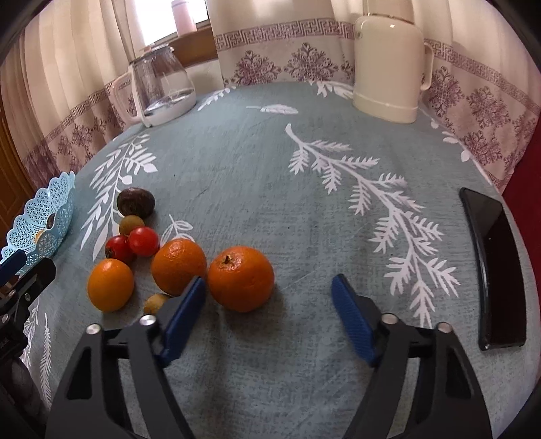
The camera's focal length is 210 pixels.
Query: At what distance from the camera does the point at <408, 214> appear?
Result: 14.7 centimeters
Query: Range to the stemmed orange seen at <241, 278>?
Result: 10.7 centimeters
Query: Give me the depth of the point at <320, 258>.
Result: 13.8 centimeters
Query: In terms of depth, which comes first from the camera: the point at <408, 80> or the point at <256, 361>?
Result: the point at <256, 361>
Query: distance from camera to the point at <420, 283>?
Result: 11.1 centimeters
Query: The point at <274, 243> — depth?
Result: 15.2 centimeters
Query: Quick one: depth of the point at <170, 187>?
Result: 22.0 centimeters
